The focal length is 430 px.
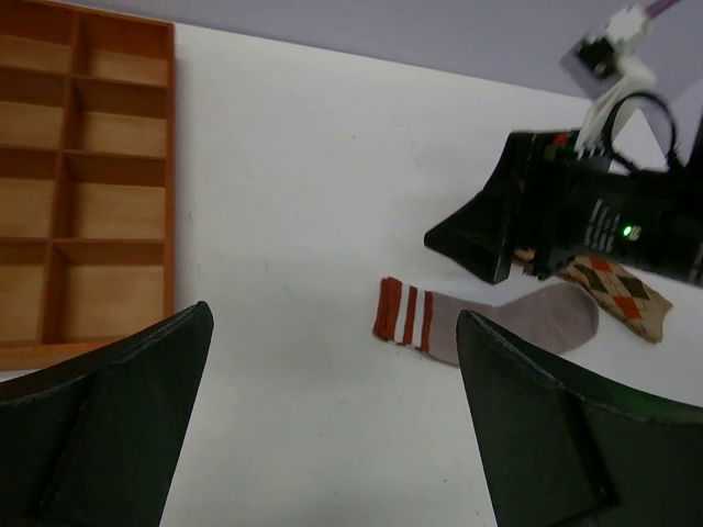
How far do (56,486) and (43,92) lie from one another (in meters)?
0.45

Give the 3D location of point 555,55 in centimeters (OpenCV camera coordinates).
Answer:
(31.0, -31.9, 64.3)

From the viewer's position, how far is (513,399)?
0.10 meters

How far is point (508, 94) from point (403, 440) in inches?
21.52

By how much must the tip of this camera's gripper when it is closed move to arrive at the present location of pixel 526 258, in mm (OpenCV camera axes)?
(131, -23, 155)

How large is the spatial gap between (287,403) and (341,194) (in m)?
0.24

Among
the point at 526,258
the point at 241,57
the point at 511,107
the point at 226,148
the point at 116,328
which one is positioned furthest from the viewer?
the point at 511,107

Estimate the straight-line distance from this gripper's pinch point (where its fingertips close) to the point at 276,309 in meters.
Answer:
0.28

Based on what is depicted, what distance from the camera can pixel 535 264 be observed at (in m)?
0.29

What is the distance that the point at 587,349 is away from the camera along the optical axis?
1.724 feet

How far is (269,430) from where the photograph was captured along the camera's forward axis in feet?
1.22

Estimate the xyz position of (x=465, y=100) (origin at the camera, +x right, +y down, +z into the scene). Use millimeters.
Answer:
(170, -245, 630)

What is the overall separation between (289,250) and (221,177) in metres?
0.11

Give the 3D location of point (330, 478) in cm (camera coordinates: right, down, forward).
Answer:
(-1.7, 18.4, 37.2)

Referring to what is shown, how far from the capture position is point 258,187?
1.511 ft

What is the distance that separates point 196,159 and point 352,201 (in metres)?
0.17

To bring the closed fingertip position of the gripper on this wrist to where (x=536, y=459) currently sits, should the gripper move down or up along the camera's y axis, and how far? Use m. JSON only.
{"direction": "down", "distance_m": 0.022}

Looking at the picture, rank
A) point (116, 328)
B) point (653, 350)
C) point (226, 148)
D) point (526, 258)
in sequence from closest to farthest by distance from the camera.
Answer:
point (526, 258) < point (116, 328) < point (226, 148) < point (653, 350)

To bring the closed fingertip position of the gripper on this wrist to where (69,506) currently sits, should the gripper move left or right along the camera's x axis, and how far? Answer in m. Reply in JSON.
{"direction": "left", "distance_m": 0.046}

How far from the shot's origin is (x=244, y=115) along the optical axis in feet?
1.61

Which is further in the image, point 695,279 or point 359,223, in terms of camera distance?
point 359,223

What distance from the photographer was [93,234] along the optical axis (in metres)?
0.38

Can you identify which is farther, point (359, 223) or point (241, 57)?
point (241, 57)

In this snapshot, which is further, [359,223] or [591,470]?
[359,223]

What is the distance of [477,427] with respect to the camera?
127 mm

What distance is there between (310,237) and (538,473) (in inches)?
15.23

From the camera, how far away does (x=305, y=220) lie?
464 millimetres
